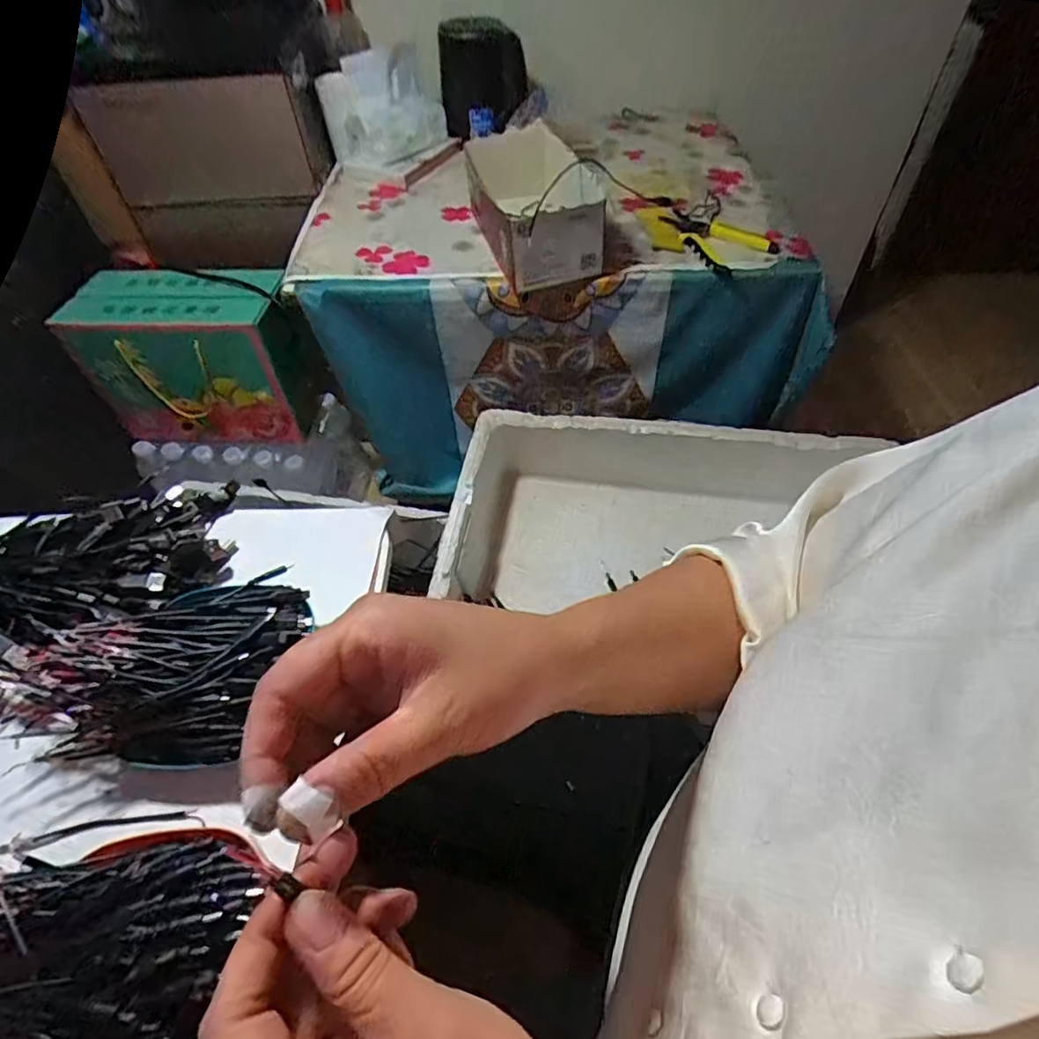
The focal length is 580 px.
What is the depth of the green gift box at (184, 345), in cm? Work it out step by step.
Edge pixels: (67, 353), (320, 355)
Actual span ≈ 43.0 cm
Span in pixels = sqrt((320 - 67)^2 + (355 - 353)^2) = 253 px
Distance = focal length * actual span / span in pixels = 580 * 43.0 / 253 = 98.6 cm
